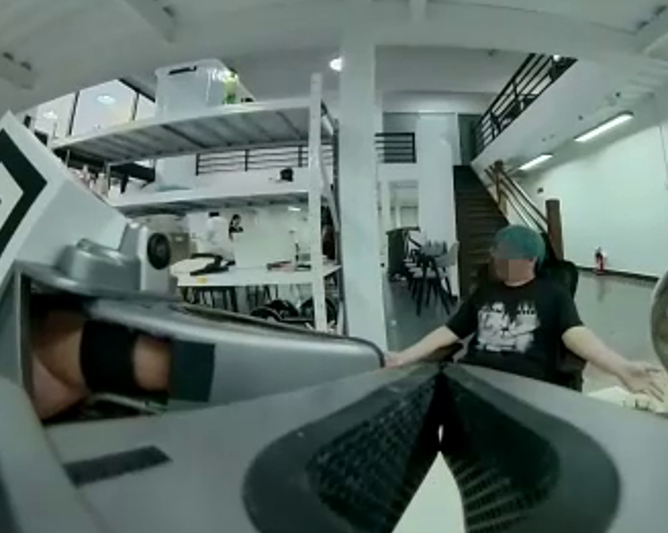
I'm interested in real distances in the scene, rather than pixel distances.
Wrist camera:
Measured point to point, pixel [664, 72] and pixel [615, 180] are 1.85 m apart.
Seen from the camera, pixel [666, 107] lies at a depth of 1.87 m.
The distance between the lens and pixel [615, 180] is 3.08 m.
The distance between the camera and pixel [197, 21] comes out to 2.07 m.
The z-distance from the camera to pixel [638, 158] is 2.54 m.
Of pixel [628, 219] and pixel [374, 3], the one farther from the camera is pixel [628, 219].
